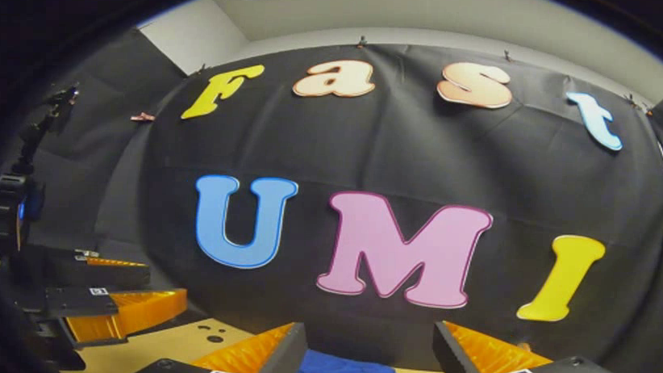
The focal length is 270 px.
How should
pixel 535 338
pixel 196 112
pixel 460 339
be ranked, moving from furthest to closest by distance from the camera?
pixel 196 112
pixel 535 338
pixel 460 339

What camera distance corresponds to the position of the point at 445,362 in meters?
0.091

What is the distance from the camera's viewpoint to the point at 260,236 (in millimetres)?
722

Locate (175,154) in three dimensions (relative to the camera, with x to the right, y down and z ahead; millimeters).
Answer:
(-537, -162, 808)

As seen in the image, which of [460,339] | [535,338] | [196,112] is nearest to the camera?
[460,339]

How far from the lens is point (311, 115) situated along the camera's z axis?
761 mm

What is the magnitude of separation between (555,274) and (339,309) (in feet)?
1.992

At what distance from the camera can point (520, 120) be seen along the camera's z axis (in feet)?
1.939

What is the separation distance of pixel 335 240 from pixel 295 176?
0.749 feet

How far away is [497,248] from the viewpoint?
0.539 metres

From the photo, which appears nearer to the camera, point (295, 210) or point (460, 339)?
point (460, 339)

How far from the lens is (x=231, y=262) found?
2.398ft

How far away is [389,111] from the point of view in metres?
0.691

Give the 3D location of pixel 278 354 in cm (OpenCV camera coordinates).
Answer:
(-2.6, 8.0, 9.3)

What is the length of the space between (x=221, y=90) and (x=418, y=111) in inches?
27.21

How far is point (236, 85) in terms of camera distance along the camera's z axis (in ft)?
2.929

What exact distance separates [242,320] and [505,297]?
78.7 centimetres

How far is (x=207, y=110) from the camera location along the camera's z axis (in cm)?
85.4

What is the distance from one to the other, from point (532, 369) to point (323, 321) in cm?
68.4

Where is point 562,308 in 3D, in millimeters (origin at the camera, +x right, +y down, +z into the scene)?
(631, 325, 443)

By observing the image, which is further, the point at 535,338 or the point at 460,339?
the point at 535,338

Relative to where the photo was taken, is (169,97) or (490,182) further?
(169,97)

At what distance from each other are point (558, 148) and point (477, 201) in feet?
1.087
